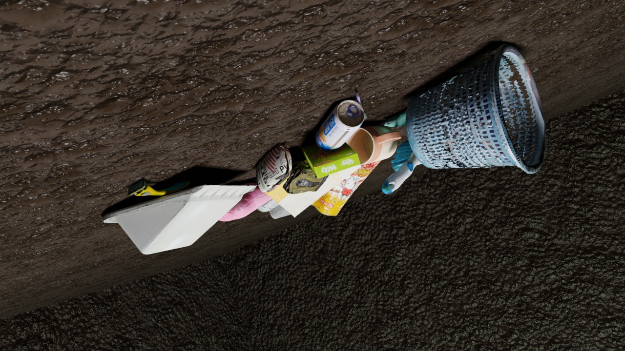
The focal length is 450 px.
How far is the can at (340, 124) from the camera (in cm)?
79.2
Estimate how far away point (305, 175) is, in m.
0.941
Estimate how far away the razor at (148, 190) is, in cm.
81.6
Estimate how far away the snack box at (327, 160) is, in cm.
89.0
